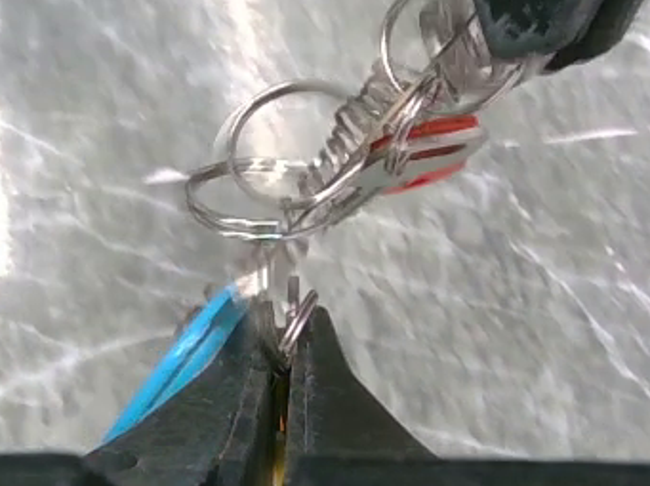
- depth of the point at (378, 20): 42.9 centimeters
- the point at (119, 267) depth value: 38.5 centimeters
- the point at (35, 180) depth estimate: 38.3 centimeters
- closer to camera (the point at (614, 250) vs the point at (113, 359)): The point at (113, 359)
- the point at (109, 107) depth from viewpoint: 39.4 centimeters
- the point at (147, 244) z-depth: 38.9 centimeters
